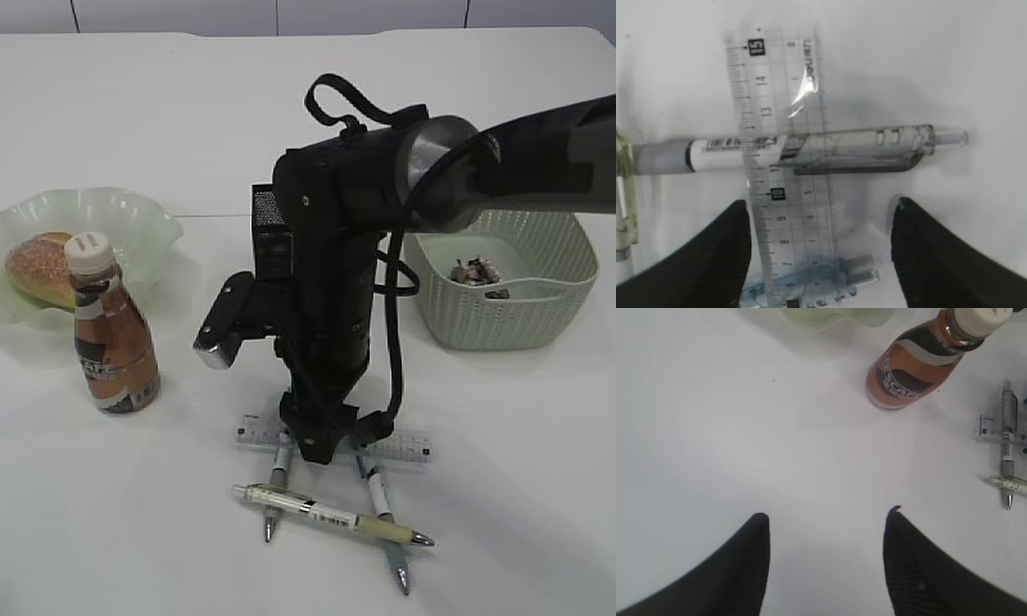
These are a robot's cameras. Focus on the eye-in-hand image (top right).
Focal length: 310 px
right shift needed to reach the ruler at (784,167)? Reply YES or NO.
NO
